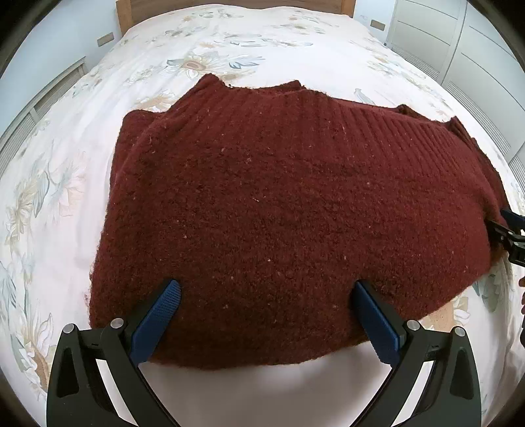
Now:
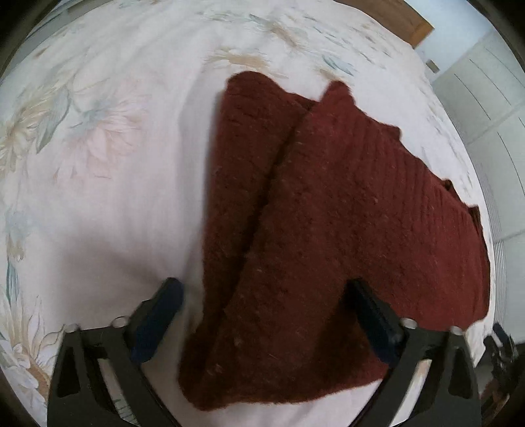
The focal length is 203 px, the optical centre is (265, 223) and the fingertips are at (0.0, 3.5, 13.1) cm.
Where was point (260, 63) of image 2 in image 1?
[160, 100]
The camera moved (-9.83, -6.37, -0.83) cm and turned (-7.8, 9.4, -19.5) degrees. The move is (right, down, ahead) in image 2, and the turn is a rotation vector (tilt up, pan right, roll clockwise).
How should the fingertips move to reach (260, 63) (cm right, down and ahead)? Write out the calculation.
Match in image 1: (160, 100)
Lens distortion: too large to triangulate
Depth by eye ≈ 18.3 cm
Right of the camera ≈ -0.7 cm
Down from the camera ≈ -18.7 cm
From the fingertips = (right, down, depth) − fingertips = (-0.7, -18.7, 18.3) − (0.0, 3.5, 13.1) = (-0.7, -22.2, 5.2) cm
If I closed now, would that point be between the fingertips? no
